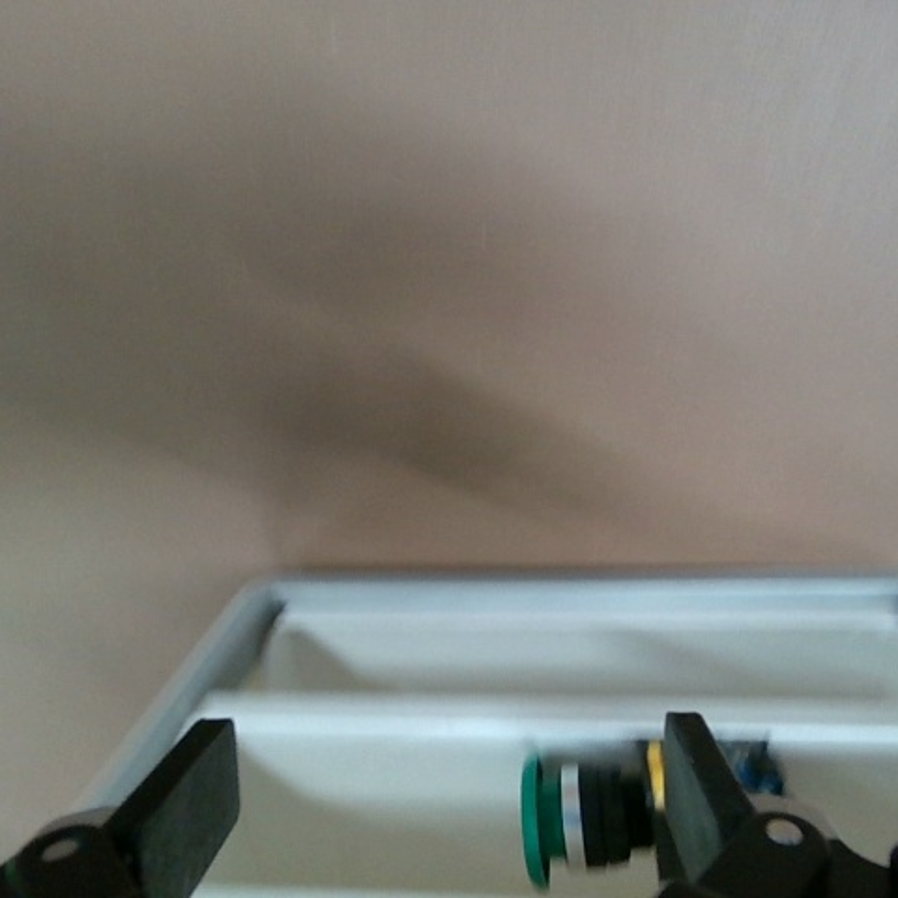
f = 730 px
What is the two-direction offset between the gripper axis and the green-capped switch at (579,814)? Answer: Shift 32mm to the right and 41mm down.
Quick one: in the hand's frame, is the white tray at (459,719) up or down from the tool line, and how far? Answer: Move the gripper 24mm down.
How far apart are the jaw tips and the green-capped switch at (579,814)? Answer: 62mm from the fingertips.
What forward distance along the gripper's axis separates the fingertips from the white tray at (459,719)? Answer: Roughly 57mm ahead of the tips.
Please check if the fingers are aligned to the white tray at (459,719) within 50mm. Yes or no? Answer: yes
